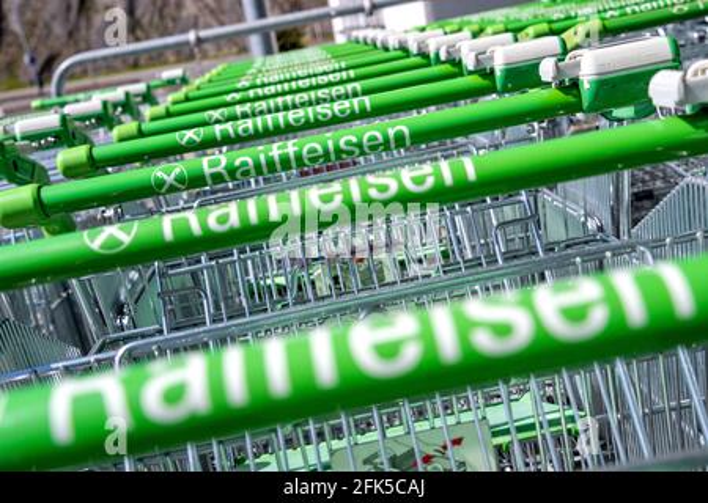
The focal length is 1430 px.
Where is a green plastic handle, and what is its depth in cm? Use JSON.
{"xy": [307, 153], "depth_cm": 106.4}
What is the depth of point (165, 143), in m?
1.22
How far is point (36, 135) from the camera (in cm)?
147.4
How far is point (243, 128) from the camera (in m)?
1.24
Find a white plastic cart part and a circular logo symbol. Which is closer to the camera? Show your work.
White plastic cart part: pixel (608, 60), depth: about 101.7 cm
Circular logo symbol: pixel (110, 238), depth: about 87.8 cm
Comparison: 87.8 < 101.7
Closer: circular logo symbol
